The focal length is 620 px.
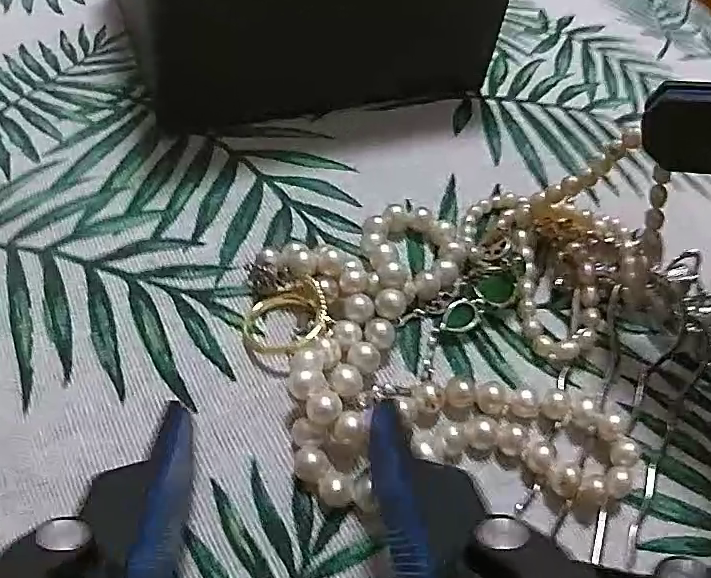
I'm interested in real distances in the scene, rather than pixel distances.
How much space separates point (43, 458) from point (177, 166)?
101 millimetres

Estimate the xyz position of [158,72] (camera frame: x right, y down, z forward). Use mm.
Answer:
(-58, -65, 170)

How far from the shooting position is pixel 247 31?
17.0 centimetres

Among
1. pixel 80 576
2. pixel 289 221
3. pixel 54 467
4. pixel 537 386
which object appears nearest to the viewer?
pixel 80 576

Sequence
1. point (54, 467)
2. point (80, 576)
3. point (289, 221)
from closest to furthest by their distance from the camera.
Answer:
point (80, 576), point (54, 467), point (289, 221)

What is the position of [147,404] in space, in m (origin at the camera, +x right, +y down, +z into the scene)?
(-0.048, 0.027, 0.135)

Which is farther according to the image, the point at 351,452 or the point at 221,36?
the point at 221,36

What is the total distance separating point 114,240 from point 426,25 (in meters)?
0.125

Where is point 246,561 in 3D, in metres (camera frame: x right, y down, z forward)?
(-0.021, 0.057, 0.117)

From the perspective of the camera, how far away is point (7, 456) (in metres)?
0.120

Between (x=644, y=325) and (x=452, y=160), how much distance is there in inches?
3.32

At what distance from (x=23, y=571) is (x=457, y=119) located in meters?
0.202

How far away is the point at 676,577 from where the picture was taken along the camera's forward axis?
7.0 cm

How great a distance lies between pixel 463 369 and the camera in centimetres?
15.5

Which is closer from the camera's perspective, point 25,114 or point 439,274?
point 439,274

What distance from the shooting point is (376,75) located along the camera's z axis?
20.5 cm

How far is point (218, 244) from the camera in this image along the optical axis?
16.7 centimetres

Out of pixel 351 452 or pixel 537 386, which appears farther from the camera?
pixel 537 386

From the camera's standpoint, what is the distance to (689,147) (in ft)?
0.405

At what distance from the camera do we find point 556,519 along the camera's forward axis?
133 mm

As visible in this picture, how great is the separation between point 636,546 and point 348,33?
0.170m

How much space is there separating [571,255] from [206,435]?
11.4cm

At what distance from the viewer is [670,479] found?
14.3 centimetres
